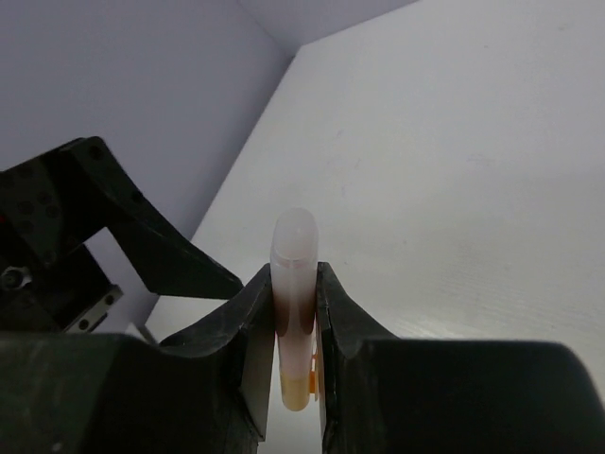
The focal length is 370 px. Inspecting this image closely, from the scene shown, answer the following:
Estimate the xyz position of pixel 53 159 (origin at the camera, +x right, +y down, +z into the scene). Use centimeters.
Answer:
(-13.6, -3.4, 19.4)

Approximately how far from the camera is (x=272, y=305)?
11.7 centimetres

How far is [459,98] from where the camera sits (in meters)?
0.438

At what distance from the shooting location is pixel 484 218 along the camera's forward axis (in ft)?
1.125

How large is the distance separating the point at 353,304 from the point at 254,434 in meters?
0.039

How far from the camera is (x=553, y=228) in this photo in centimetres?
29.8

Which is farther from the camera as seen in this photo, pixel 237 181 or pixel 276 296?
pixel 237 181

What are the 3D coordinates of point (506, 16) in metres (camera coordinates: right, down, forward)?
(0.241, -0.256, 0.452)

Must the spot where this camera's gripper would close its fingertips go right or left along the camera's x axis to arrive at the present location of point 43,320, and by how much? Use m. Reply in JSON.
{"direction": "left", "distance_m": 0.129}

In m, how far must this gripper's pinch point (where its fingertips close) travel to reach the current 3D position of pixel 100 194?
0.122

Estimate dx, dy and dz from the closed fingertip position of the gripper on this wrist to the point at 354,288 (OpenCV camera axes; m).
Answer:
(0.054, 0.051, 0.261)

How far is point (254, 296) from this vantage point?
10.3 cm

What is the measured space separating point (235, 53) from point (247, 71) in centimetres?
4.4

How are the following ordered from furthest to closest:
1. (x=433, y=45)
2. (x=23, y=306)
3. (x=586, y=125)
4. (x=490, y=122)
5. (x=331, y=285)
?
(x=433, y=45)
(x=490, y=122)
(x=586, y=125)
(x=23, y=306)
(x=331, y=285)

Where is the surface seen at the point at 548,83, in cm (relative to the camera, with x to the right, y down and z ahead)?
(23.7, -14.0, 36.5)

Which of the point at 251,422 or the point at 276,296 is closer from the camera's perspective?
the point at 251,422

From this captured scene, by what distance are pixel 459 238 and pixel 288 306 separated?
28.0 cm

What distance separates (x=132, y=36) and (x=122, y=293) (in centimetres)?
64.5

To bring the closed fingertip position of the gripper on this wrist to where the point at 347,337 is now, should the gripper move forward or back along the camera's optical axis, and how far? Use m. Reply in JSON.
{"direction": "back", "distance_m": 0.073}

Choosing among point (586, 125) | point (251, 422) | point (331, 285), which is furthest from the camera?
point (586, 125)

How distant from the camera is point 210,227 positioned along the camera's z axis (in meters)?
0.730

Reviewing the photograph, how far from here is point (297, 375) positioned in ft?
0.495

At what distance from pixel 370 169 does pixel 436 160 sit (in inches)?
3.73

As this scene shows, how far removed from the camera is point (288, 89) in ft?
2.596

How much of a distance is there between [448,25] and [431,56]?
5.8cm

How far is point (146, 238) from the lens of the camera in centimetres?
20.4
